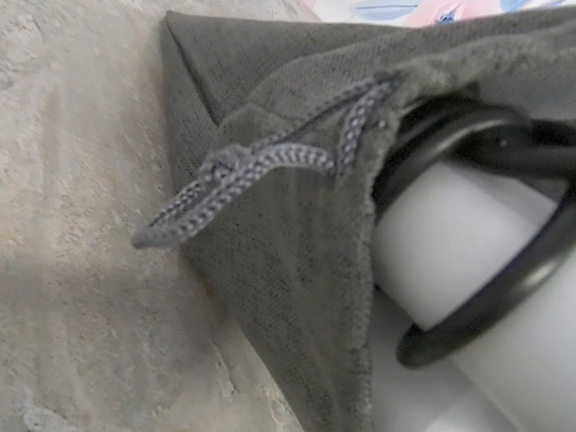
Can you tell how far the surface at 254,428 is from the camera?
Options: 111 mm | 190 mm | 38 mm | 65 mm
190 mm
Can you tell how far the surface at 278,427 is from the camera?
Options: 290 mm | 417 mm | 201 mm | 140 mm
201 mm
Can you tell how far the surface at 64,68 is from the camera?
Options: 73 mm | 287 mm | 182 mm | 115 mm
182 mm
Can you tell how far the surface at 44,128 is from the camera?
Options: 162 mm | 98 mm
162 mm
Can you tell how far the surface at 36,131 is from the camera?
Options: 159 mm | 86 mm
159 mm
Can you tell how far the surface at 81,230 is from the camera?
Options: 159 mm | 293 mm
159 mm
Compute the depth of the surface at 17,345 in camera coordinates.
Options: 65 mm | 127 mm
127 mm
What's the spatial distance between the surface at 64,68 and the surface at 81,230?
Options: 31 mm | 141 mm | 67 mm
67 mm
